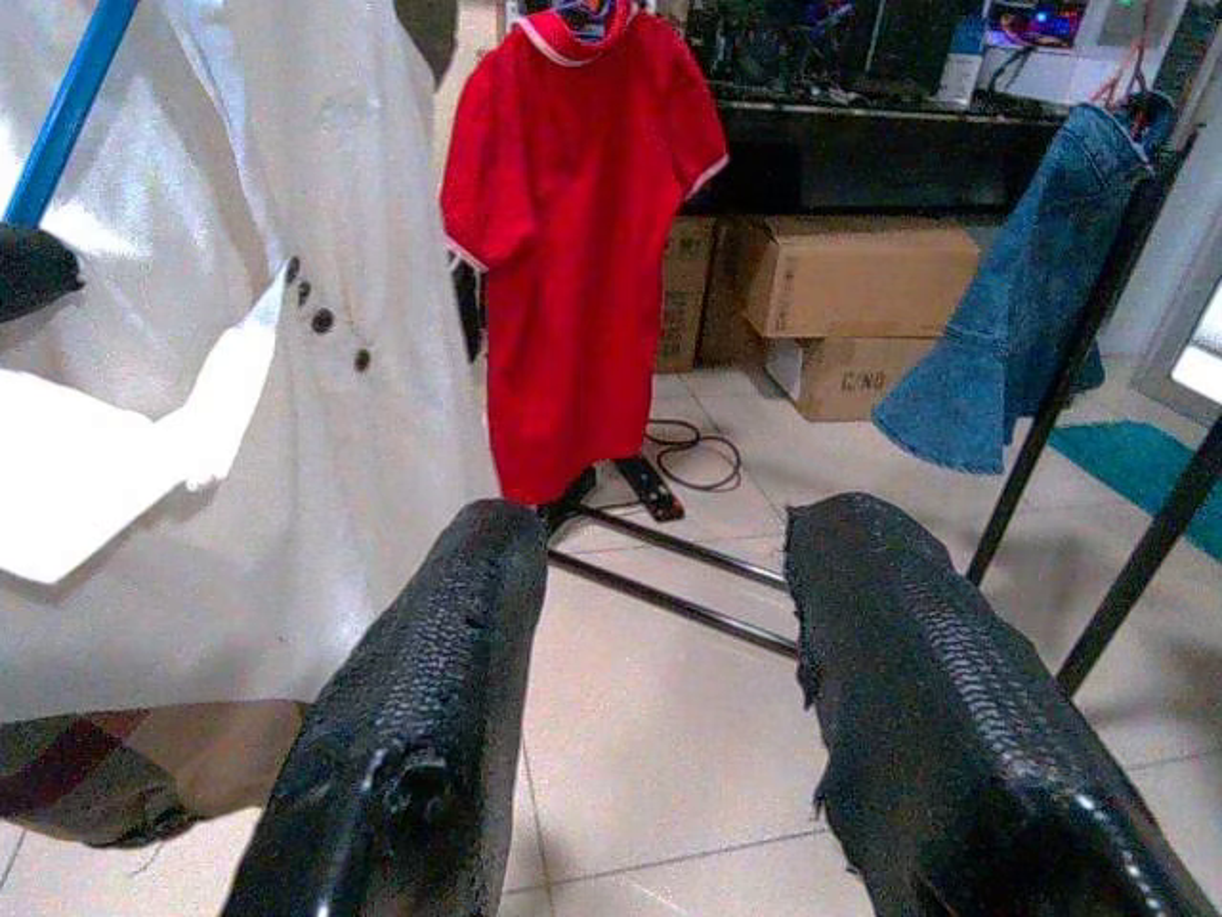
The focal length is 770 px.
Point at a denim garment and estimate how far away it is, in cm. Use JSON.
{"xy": [951, 411], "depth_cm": 72.6}
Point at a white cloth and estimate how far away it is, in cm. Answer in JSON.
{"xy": [256, 134], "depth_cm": 27.6}
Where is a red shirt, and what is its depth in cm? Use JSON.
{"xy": [583, 142], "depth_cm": 96.4}
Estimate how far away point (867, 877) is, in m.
0.076
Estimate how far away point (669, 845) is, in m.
0.851
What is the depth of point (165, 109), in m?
0.244
